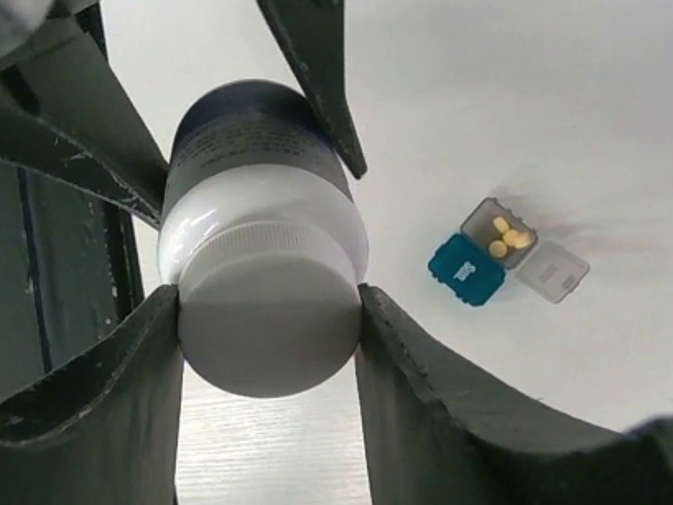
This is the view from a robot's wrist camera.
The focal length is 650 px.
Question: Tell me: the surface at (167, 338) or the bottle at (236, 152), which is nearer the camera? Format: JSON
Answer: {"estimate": "surface at (167, 338)"}

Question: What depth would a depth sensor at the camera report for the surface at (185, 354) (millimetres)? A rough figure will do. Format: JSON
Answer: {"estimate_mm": 135}

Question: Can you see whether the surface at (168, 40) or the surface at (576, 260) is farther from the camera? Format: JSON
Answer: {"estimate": "surface at (168, 40)"}

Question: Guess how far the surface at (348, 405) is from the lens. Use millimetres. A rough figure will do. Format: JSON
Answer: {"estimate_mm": 416}

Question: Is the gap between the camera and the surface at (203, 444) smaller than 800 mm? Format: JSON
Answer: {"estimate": true}

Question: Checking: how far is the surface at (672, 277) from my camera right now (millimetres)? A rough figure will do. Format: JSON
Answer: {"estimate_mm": 392}

